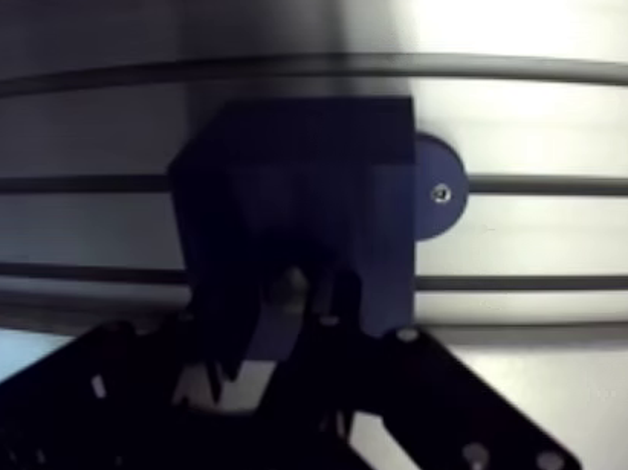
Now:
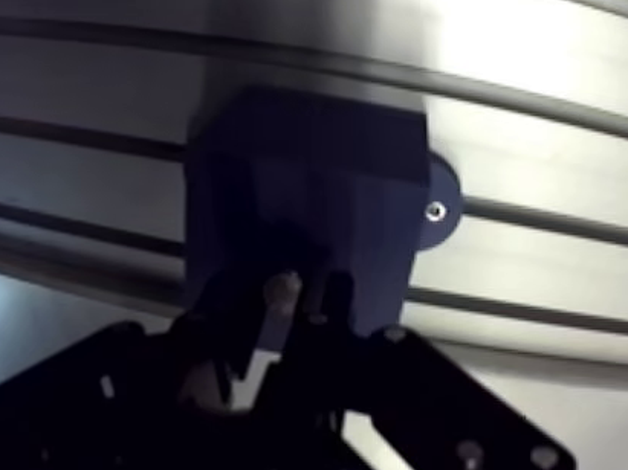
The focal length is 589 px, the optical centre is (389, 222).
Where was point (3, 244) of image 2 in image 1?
[24, 302]
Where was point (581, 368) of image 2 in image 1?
[617, 331]
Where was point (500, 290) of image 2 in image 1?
[518, 265]
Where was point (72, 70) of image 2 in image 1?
[53, 122]
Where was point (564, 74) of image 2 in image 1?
[538, 30]
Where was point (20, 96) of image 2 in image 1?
[10, 156]
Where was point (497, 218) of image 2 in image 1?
[504, 191]
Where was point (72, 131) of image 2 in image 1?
[66, 181]
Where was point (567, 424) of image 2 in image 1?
[611, 391]
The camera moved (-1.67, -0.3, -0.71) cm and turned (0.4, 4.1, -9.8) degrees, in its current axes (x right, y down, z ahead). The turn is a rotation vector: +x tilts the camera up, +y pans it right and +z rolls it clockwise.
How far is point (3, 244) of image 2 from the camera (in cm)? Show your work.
In image 1: (24, 302)
Lens distortion: too large to triangulate
Depth by eye: about 27.3 cm
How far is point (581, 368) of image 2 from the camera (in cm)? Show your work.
In image 1: (617, 331)
Lens distortion: too large to triangulate
Depth by eye: about 28.8 cm
